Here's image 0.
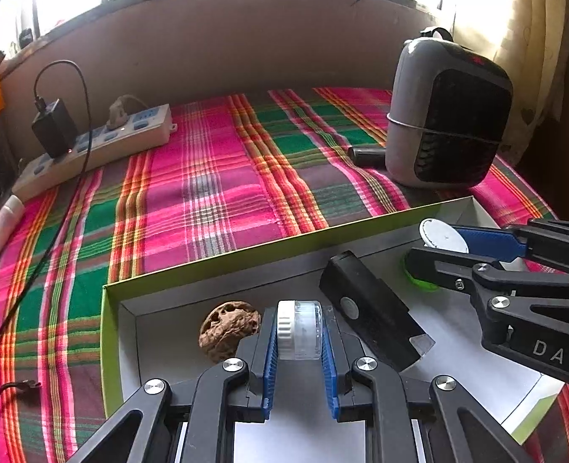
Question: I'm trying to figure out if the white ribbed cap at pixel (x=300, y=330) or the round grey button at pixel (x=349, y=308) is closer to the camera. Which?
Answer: the white ribbed cap

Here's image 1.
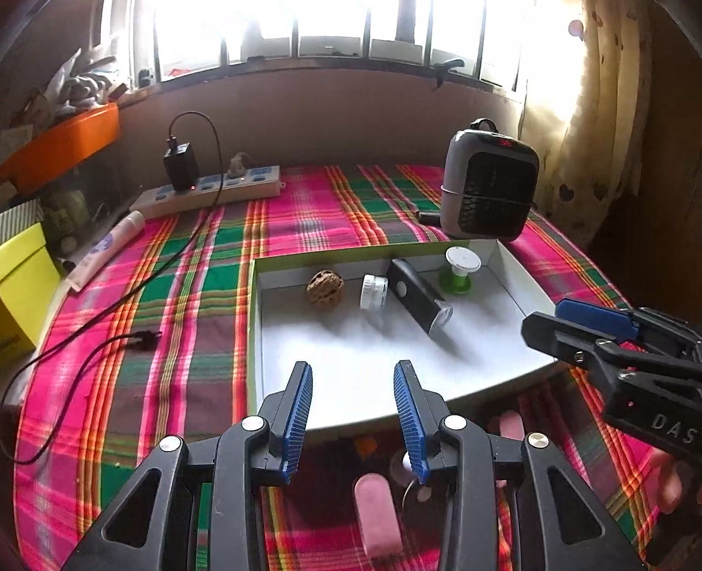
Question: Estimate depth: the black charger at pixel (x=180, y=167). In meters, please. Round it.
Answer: 0.34 meters

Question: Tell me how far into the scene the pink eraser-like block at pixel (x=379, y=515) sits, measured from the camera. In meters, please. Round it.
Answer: 0.10 meters

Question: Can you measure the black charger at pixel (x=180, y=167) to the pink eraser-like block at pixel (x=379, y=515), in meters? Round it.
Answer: 0.45 meters

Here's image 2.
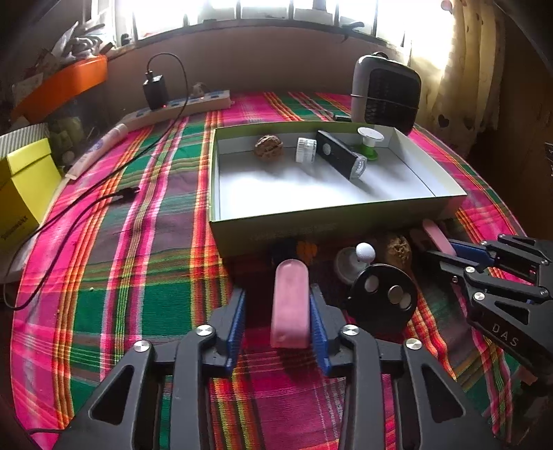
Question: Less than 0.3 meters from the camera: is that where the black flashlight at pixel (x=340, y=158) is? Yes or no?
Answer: yes

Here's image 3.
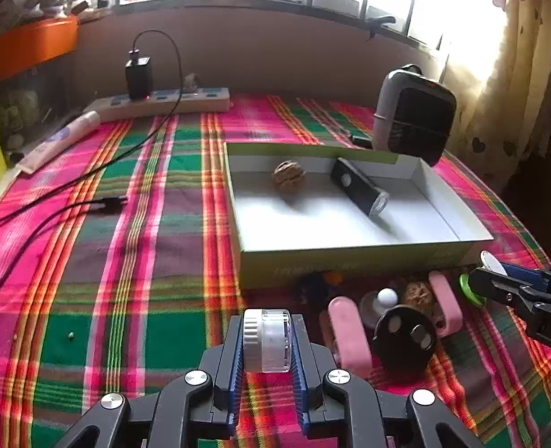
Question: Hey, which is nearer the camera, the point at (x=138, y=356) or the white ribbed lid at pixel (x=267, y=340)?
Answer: the white ribbed lid at pixel (x=267, y=340)

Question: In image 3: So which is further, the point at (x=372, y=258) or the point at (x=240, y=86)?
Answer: the point at (x=240, y=86)

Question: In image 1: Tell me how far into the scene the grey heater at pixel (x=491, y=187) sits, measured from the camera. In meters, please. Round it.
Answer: 0.27 meters

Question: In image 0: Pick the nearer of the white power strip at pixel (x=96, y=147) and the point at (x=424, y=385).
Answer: the point at (x=424, y=385)

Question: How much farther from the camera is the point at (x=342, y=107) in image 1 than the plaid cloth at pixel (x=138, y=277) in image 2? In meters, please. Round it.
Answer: 0.35 meters

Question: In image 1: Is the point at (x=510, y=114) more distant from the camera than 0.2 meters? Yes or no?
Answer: yes

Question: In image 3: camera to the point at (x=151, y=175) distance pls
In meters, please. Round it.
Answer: 0.26 meters

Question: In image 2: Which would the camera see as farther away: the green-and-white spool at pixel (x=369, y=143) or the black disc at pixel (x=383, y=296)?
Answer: the green-and-white spool

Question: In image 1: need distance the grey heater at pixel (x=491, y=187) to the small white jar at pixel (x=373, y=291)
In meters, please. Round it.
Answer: 0.18 meters

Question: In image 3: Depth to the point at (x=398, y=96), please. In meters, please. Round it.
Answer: 0.31 meters

